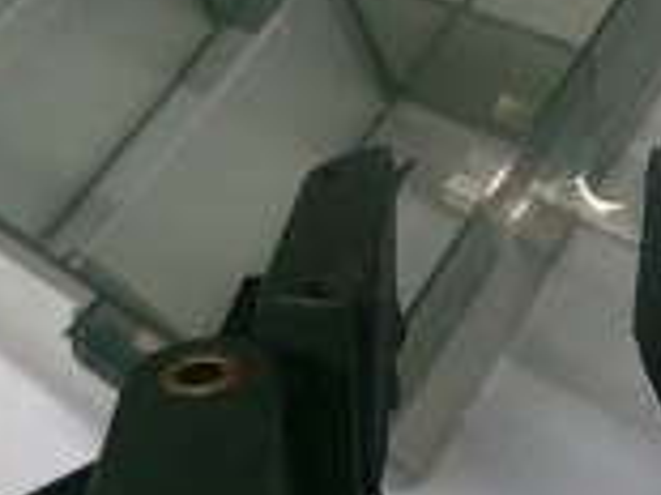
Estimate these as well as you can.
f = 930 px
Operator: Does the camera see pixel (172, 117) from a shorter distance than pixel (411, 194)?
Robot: No.
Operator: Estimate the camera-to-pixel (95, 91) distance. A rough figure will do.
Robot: 19 centimeters.
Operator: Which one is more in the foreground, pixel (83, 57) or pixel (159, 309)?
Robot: Pixel (159, 309).
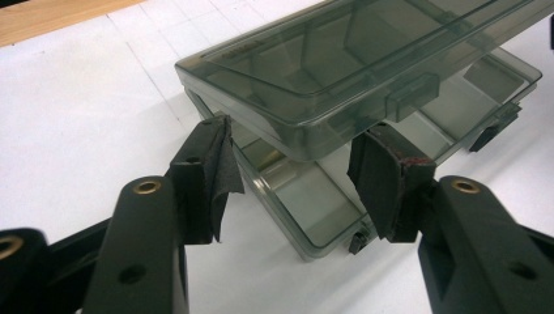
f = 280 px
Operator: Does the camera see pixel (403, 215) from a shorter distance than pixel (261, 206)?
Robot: Yes.
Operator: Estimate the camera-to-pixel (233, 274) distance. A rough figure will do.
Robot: 15 centimeters.
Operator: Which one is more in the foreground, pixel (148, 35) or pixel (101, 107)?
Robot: Pixel (101, 107).
